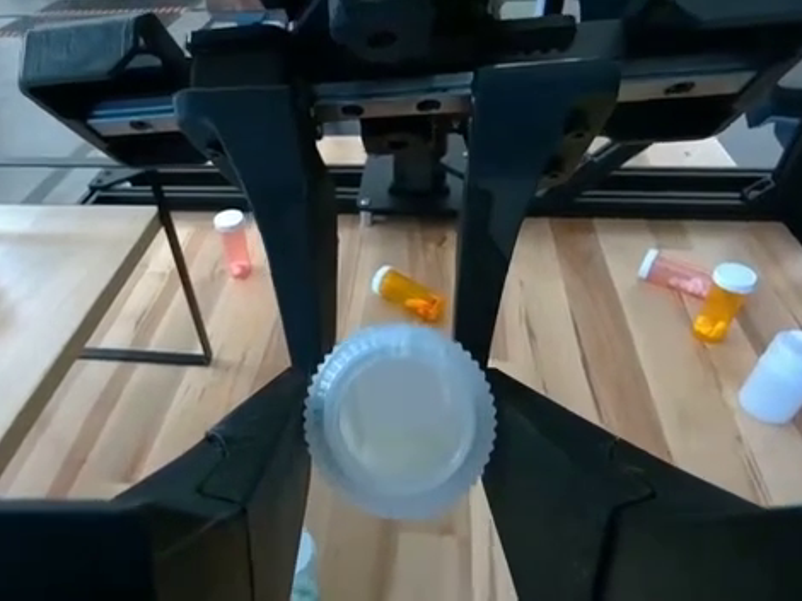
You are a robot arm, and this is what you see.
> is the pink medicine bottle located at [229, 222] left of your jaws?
yep
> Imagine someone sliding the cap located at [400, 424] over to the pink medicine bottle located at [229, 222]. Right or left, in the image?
left
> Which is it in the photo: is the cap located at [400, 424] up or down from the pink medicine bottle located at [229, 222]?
down
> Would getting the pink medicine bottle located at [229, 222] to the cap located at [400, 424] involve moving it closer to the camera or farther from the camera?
closer
